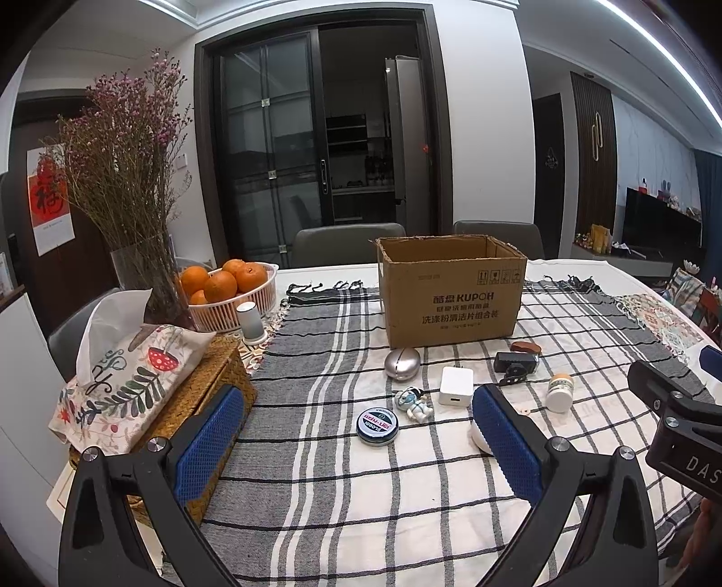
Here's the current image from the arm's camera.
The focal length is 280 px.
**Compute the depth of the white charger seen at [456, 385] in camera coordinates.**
Around 0.335 m.

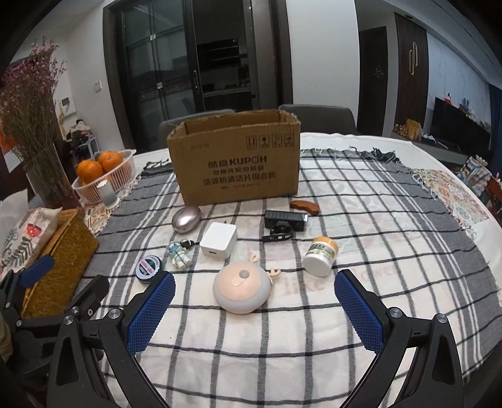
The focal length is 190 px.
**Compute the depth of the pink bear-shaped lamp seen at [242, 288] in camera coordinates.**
Around 0.209 m.

